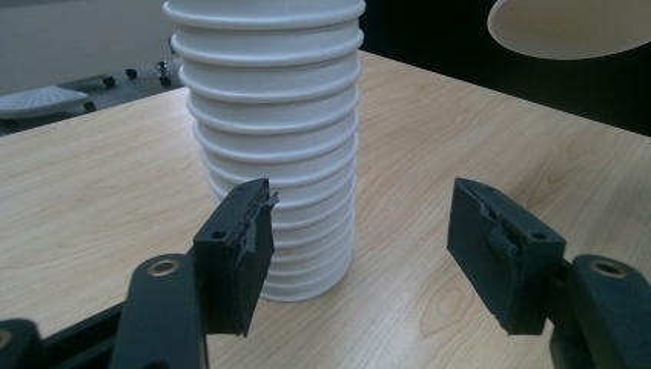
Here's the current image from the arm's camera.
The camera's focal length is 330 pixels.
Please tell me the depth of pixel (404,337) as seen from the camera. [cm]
20.0
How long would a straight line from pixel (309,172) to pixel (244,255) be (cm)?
9.0
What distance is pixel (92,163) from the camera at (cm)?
34.3
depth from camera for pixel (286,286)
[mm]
207
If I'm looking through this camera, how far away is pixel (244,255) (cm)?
7.5
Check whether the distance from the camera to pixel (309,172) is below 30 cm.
Yes.
